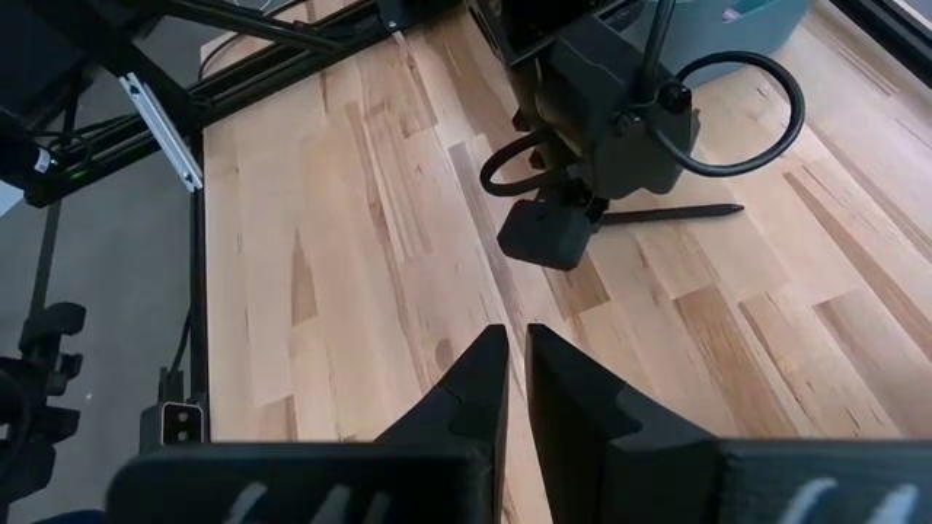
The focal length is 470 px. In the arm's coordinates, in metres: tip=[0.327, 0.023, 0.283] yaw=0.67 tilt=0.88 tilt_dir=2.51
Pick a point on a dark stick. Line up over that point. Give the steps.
Dark stick: pixel (670, 214)
Going straight down, the gripper lands at: (605, 456)
Offset right in the picture ≈ 0.081 m
Offset up in the picture ≈ 0.197 m
Picture right, in the arm's axes = (cos(yaw), sin(yaw)) = (cos(0.67), sin(0.67)) = (0.784, 0.621)
Picture up, in the arm's axes = (-sin(yaw), cos(yaw)) = (-0.621, 0.784)
Move = offset right × picture right + offset up × picture up = 0.081 × (0.784, 0.621) + 0.197 × (-0.621, 0.784) = (-0.059, 0.205) m
Target = tip + move = (0.327, 0.023) + (-0.059, 0.205) = (0.268, 0.228) m
Length of the move = √((-0.059)² + 0.205²) = 0.213 m
Lined up to begin with (within 0.02 m)? 0.213 ≥ 0.02, so no
